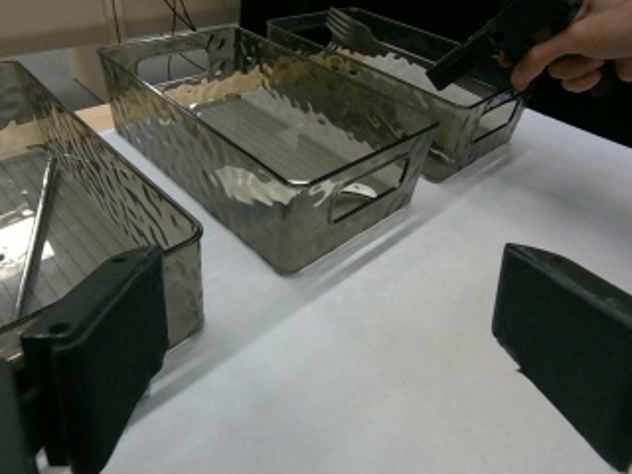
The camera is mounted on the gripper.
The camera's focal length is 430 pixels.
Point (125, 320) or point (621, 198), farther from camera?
Point (621, 198).
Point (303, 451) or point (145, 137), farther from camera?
Point (145, 137).
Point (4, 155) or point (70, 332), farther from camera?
Point (4, 155).
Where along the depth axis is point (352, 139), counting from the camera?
About 15.6 in.
